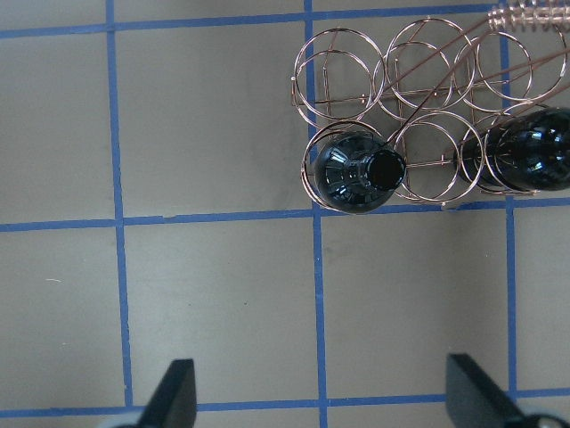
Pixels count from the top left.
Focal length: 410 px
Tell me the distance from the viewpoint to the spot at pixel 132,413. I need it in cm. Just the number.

52.1

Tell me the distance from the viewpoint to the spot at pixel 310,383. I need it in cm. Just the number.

51.7

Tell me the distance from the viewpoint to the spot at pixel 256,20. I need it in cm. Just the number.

50.1

